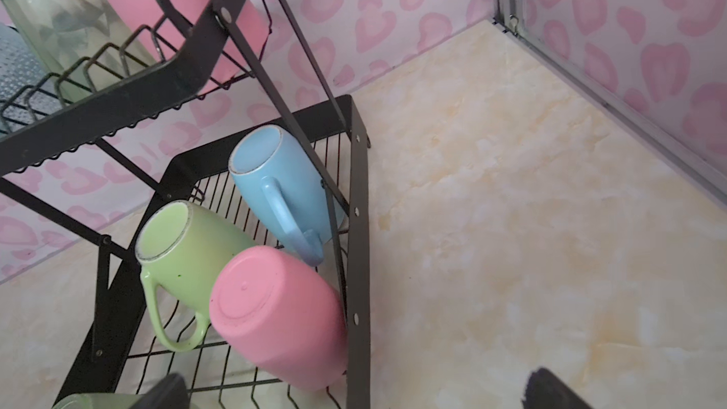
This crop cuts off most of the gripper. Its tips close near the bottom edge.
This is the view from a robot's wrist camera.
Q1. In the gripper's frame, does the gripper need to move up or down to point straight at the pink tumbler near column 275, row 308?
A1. down

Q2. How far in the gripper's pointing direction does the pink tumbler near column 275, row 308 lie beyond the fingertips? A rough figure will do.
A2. 95 millimeters

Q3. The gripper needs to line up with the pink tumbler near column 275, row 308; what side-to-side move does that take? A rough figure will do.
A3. 48 millimeters left

